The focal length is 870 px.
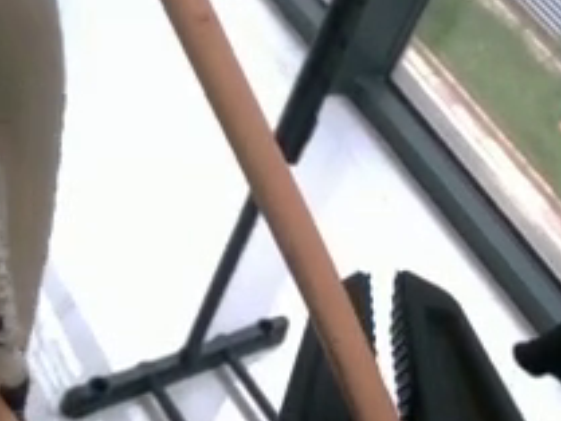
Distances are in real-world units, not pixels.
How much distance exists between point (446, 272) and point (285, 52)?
2.362ft

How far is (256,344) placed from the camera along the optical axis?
1455 millimetres

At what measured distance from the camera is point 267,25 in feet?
7.162

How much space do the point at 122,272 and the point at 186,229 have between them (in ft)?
0.579

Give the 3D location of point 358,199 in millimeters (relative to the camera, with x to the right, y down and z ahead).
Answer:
(163, -20, 1851)

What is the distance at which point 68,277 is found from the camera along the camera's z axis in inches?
58.11

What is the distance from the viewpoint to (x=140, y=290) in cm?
150.6

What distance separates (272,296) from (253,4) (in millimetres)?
941

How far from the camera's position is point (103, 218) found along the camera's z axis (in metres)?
1.603

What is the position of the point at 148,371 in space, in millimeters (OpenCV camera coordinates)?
(-206, 252, 1343)

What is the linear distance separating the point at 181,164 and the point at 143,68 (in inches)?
12.25

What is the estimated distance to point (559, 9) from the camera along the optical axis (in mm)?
1716

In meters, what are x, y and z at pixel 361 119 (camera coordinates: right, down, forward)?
(0.187, -0.208, 2.063)

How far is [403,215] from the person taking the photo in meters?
1.856

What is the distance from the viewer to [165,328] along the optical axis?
146.3cm

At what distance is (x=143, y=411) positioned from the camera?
4.394 ft

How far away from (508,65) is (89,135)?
2.832ft
